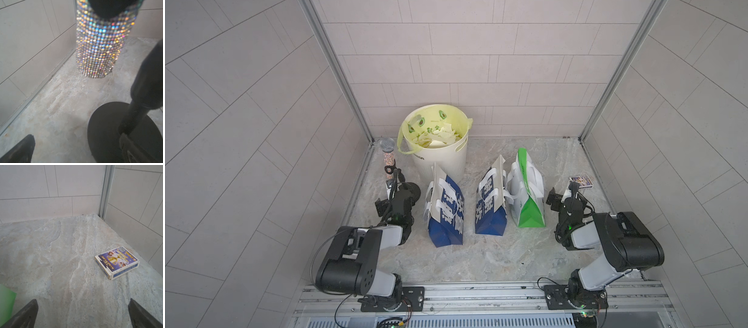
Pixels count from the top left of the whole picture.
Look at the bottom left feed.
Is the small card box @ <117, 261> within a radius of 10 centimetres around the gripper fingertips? No.
